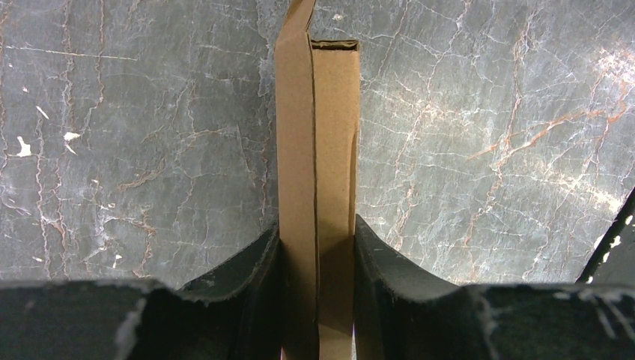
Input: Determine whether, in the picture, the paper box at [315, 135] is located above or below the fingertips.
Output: Above
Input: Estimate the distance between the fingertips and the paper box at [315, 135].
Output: About 6.2 centimetres
